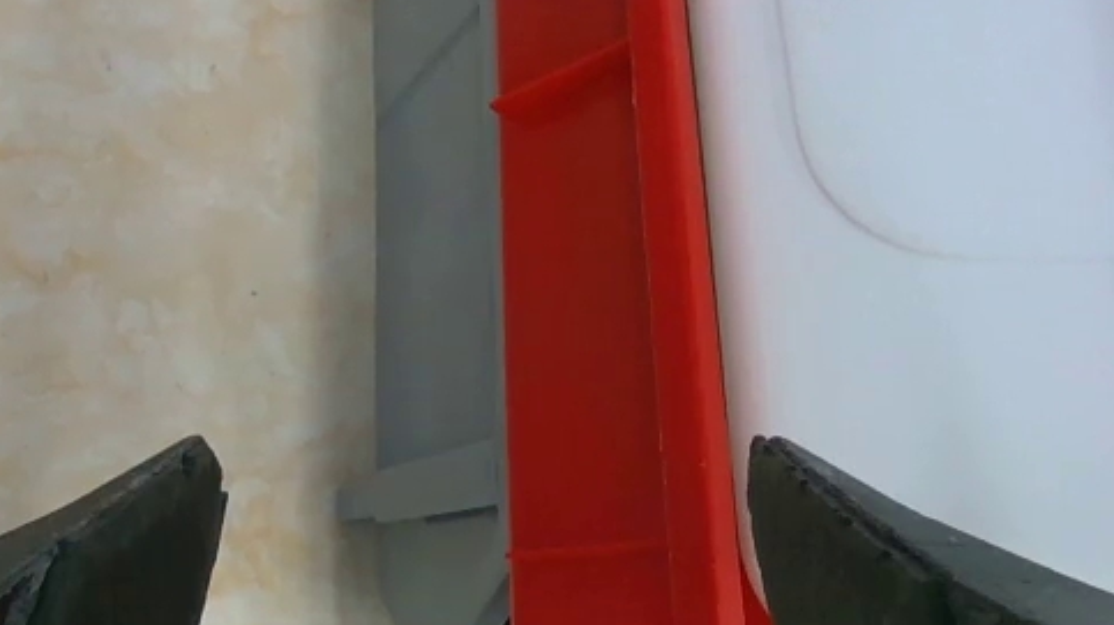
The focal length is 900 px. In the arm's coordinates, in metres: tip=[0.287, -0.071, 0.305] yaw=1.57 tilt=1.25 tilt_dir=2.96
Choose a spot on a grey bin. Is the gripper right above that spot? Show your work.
Grey bin: at (430, 497)
Going straight down, the gripper lands at: (179, 583)
Gap right in the image ≈ 0.076 m
Gap up in the image ≈ 0.029 m
Image right, in the arm's axes = (cos(yaw), sin(yaw)) = (cos(1.57), sin(1.57)) = (0.001, 1.000)
Image up, in the arm's axes = (-sin(yaw), cos(yaw)) = (-1.000, 0.001)
Move = gap right * image right + gap up * image up = 0.076 * (0.001, 1.000) + 0.029 * (-1.000, 0.001) = (-0.029, 0.076) m
Target = tip + move = (0.287, -0.071) + (-0.029, 0.076) = (0.258, 0.005) m
Length of the move = sqrt((-0.029)^2 + 0.076^2) = 0.081 m
Lined up (within 0.02 m)? 0.081 >= 0.02, so no
